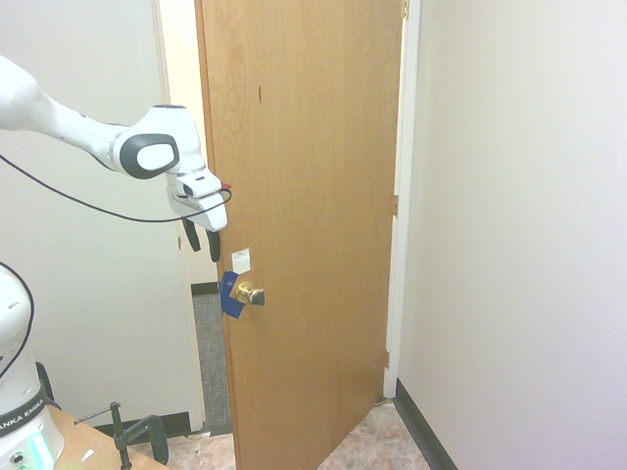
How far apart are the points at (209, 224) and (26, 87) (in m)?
0.375
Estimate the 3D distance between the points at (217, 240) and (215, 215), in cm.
9.1
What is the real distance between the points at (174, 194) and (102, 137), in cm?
19.2
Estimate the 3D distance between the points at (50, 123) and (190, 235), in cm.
36.0
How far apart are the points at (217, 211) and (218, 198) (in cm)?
2.9
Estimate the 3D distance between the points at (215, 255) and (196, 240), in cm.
9.1
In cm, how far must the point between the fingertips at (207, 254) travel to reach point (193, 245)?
4.4
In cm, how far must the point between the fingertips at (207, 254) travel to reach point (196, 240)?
4.7
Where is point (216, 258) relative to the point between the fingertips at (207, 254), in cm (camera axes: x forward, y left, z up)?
-3.8, -3.1, -0.7
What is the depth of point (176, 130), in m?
0.748
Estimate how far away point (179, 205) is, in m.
0.882
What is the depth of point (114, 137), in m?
0.720
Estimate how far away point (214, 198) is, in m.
0.792
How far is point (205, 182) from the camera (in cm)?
78.7
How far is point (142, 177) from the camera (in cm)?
72.1
